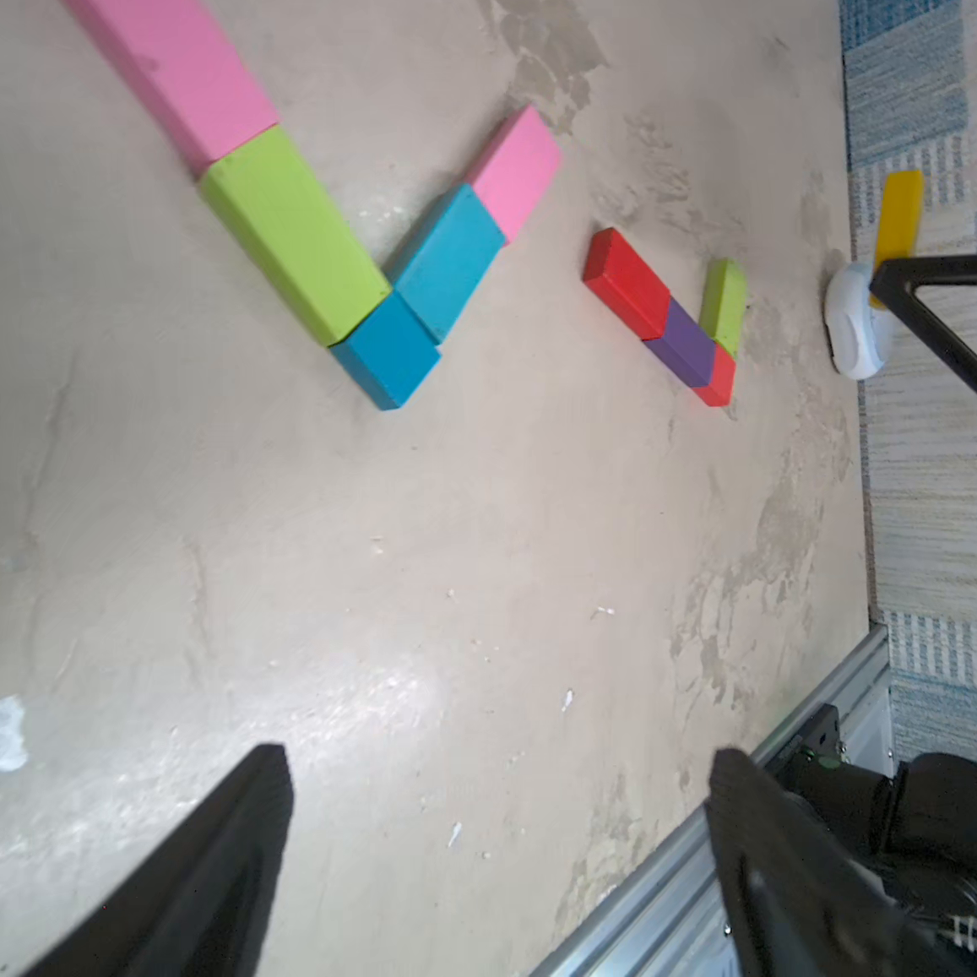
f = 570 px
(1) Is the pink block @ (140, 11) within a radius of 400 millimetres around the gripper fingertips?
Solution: yes
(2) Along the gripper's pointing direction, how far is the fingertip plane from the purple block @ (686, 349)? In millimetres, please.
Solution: roughly 272 millimetres
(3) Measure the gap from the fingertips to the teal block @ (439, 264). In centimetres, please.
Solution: roughly 17.5 centimetres
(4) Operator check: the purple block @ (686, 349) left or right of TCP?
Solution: right
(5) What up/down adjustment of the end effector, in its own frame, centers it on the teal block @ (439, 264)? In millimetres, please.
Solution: up by 51 millimetres
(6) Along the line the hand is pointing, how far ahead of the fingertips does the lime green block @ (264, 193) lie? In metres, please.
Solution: roughly 0.127 metres
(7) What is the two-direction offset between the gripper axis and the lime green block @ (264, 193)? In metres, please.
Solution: left by 0.074 metres; up by 0.077 metres
